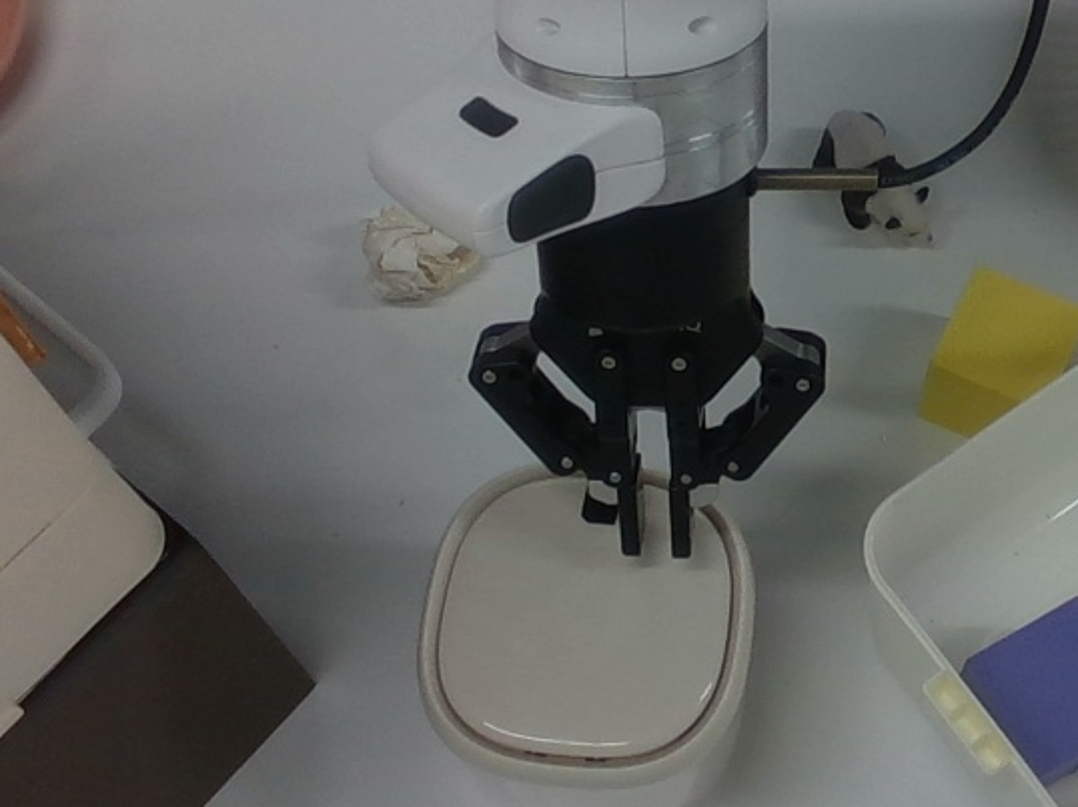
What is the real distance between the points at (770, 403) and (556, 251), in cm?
10.4
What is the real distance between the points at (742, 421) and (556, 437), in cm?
7.1
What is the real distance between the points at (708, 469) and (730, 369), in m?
0.052
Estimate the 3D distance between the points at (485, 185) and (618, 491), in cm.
18.6
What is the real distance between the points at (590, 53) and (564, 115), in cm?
2.1
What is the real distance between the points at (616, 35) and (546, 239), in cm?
9.4
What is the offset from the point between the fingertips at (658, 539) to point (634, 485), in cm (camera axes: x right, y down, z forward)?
-0.8, -2.3, -2.2
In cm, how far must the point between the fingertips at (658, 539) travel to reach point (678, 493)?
3.8
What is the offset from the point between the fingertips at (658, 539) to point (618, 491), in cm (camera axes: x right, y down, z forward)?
-1.3, -2.2, -3.0
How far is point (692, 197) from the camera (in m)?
0.596
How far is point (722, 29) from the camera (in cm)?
54.6
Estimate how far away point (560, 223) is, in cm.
55.0
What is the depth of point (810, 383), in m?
0.648
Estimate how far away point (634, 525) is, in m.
0.696
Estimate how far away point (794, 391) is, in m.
0.650
